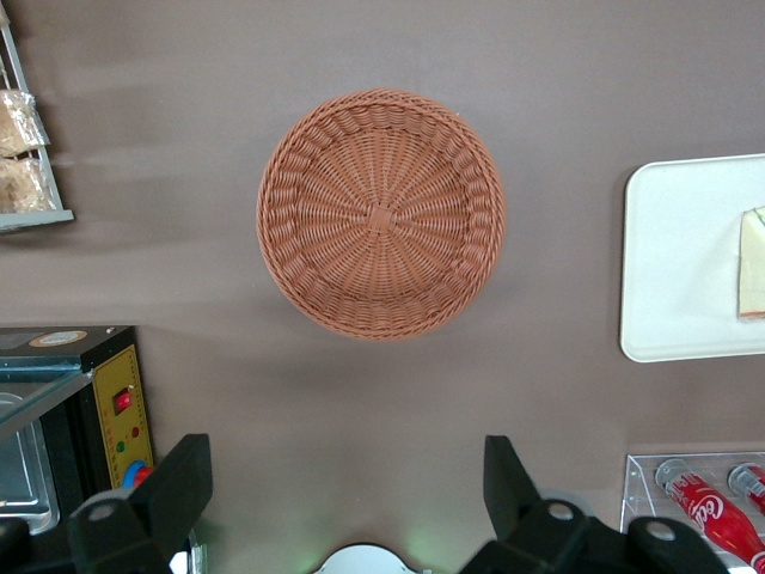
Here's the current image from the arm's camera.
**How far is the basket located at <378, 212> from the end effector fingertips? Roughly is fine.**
around 45 centimeters

